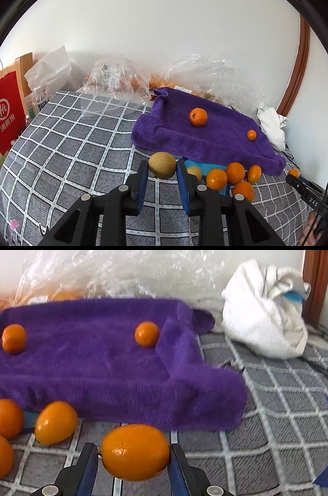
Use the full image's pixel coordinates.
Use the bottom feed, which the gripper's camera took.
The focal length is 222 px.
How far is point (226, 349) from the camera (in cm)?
26.0
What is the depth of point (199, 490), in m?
0.076
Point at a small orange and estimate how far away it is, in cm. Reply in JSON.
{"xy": [146, 333], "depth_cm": 26.0}
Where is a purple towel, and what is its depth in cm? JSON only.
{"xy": [92, 361], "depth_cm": 25.8}
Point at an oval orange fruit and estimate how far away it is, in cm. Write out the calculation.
Pixel: (136, 452)
Edge pixels: (100, 452), (169, 452)
Span in the image = 169 - 100 = 69 px
Real span ~ 3.4 cm
Distance from the camera = focal length * real span / span in the image = 222 * 3.4 / 69 = 10.9 cm
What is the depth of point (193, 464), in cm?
15.8
